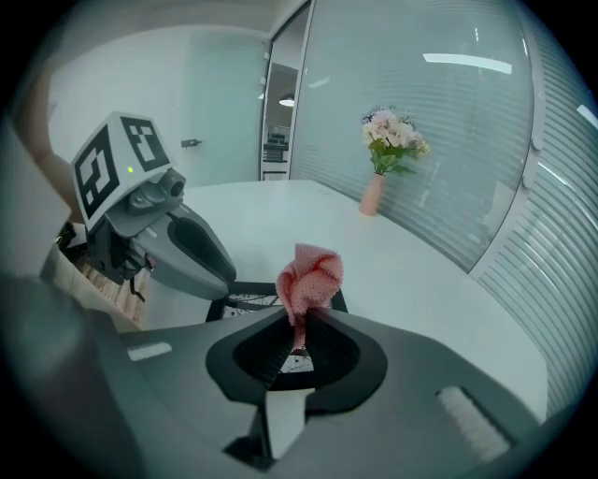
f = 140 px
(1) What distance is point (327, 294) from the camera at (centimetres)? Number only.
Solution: 9.9
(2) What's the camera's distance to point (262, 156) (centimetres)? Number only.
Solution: 161.8
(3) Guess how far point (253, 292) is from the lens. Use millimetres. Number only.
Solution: 158
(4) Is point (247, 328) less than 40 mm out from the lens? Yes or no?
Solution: no
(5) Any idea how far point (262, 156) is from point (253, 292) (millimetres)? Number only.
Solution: 1862
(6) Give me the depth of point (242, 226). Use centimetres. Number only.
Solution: 28.8
